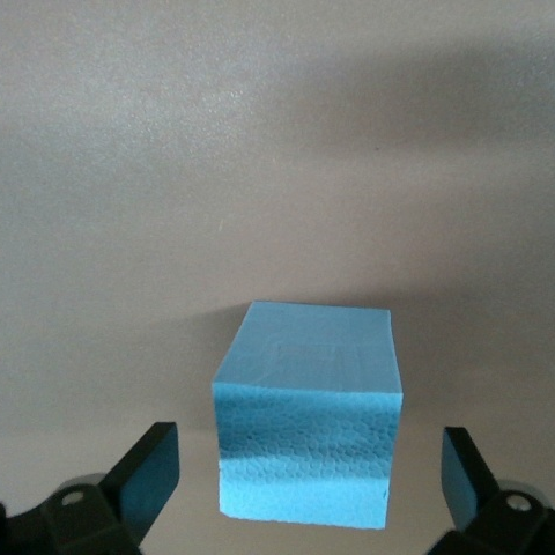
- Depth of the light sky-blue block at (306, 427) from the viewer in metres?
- 0.138 metres
